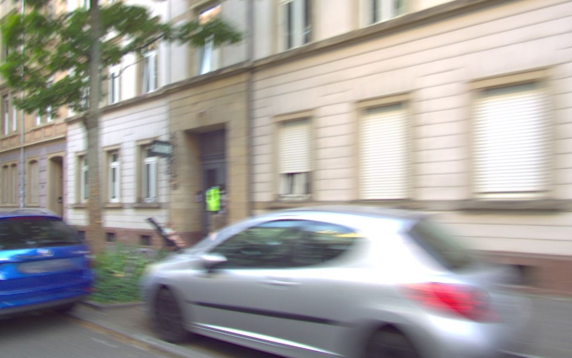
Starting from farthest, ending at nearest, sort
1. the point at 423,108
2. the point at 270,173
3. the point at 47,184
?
the point at 47,184 → the point at 270,173 → the point at 423,108

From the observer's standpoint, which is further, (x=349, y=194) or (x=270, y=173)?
(x=270, y=173)

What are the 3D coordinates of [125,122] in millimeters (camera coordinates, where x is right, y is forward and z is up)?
(-5310, 13127, 1832)

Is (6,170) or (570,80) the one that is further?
(6,170)

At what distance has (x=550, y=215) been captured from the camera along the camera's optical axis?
6665 millimetres

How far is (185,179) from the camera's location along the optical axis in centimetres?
1134

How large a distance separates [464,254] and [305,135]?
21.0 ft

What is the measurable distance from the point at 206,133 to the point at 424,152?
20.2ft

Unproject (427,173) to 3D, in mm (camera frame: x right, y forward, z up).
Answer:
(2497, 7685, 87)

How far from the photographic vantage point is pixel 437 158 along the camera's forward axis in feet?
25.0

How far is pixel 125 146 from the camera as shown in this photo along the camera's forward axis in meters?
13.0

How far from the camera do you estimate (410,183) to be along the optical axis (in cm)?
790

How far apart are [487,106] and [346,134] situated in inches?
97.7

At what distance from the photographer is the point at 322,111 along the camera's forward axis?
8.96 metres

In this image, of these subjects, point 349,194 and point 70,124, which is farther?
point 70,124

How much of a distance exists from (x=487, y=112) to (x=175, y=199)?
25.5 ft

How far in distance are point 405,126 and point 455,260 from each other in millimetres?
5413

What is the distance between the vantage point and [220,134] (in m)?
11.4

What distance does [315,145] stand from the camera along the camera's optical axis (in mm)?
9005

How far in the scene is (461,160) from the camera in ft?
24.2

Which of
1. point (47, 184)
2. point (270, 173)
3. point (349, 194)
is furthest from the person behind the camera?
point (47, 184)

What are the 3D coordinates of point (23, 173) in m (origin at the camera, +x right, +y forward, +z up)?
(-12.22, 17.78, 0.26)

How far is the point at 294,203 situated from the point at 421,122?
126 inches
